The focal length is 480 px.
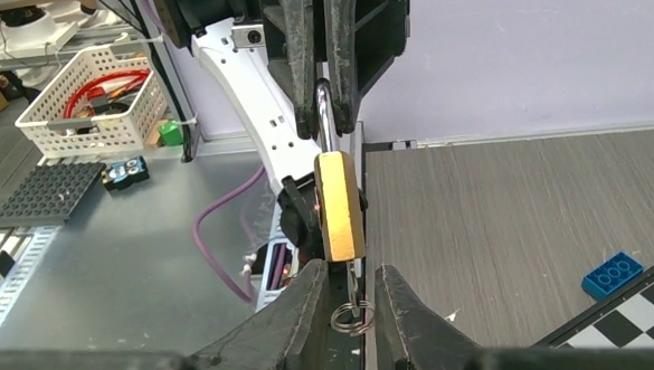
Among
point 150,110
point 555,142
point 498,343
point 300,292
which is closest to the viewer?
point 300,292

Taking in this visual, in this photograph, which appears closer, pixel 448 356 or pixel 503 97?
pixel 448 356

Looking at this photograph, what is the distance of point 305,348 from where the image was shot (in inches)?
3.68

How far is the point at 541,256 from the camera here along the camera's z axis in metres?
0.578

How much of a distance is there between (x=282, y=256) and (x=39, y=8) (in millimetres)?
1024

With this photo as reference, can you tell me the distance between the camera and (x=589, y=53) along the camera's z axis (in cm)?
74.1

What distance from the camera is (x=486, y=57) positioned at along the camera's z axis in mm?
761

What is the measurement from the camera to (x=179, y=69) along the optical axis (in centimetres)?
80.3

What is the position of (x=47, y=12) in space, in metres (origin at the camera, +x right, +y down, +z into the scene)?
(-0.690, -0.425, 1.268)

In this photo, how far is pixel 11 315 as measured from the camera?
2.113 feet

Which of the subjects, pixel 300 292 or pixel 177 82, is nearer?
pixel 300 292

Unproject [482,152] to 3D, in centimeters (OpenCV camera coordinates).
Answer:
(24.4, -5.1, 74.6)

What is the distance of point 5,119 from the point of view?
2852 mm

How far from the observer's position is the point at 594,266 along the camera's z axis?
55.3 centimetres

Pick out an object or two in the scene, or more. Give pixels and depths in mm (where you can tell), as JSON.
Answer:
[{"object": "thin key", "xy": [350, 280]}, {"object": "brass padlock", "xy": [340, 209], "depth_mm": 136}]

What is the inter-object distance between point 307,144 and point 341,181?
395 millimetres

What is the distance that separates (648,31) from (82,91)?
3.392 ft

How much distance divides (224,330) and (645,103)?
2.506 ft
